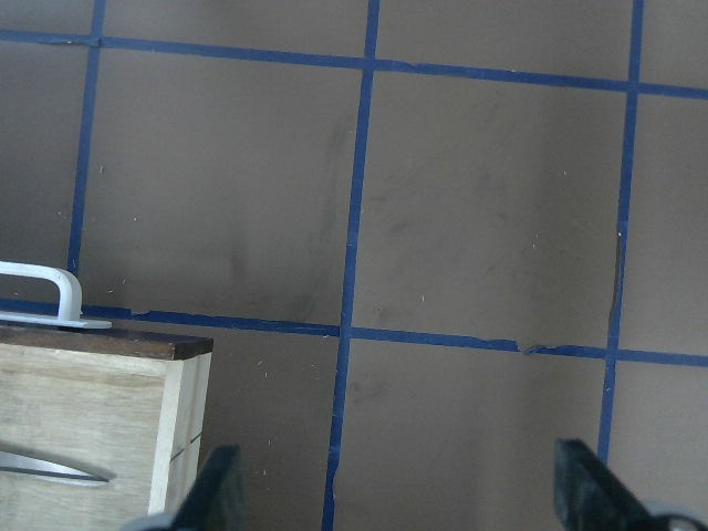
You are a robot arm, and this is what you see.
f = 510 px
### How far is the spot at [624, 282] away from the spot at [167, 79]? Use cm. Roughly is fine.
approx 44cm

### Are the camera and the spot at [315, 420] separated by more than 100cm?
No.

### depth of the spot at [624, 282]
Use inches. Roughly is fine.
I'd estimate 18in.

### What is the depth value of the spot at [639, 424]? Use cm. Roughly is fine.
46cm from the camera.

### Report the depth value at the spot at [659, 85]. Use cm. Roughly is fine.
Roughly 46cm from the viewpoint.

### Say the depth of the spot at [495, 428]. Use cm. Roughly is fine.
About 46cm.

